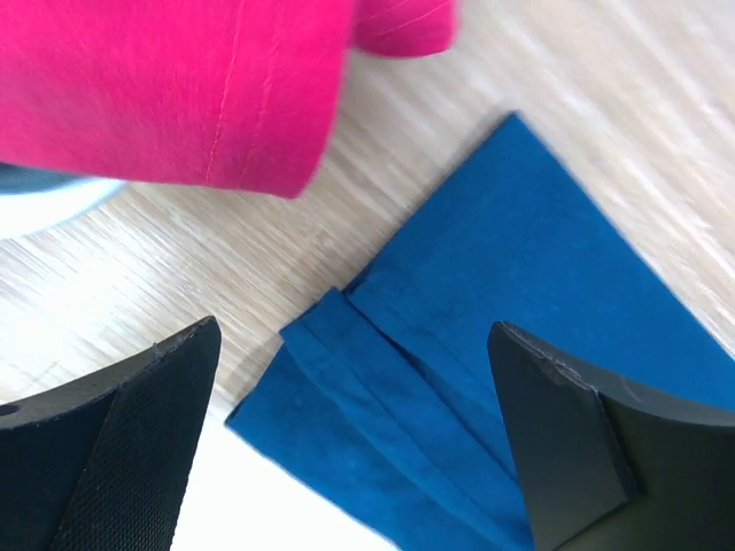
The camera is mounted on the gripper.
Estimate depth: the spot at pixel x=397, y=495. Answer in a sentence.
Along the camera's viewing axis, the spot at pixel x=397, y=495 is 23.1 cm out.
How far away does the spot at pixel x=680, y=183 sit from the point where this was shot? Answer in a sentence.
From the viewpoint of this photo, the spot at pixel x=680, y=183 is 24.0 cm away.
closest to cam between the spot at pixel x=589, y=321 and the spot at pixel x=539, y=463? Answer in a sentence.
Between the spot at pixel x=589, y=321 and the spot at pixel x=539, y=463, the one closer to the camera is the spot at pixel x=539, y=463.
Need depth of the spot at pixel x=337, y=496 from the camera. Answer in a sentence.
Relative to the camera, the spot at pixel x=337, y=496 sits at a depth of 22.7 cm.
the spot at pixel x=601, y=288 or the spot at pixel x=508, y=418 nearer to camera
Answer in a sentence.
Between the spot at pixel x=508, y=418 and the spot at pixel x=601, y=288, the nearer to the camera turns out to be the spot at pixel x=508, y=418.
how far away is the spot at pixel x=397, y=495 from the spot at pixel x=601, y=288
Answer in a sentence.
As the crow flies, the spot at pixel x=601, y=288 to the spot at pixel x=397, y=495 is 15.3 cm.
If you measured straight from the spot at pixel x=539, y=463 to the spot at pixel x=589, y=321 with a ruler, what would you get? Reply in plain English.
Straight-line distance, the spot at pixel x=539, y=463 to the spot at pixel x=589, y=321: 15.1 cm.
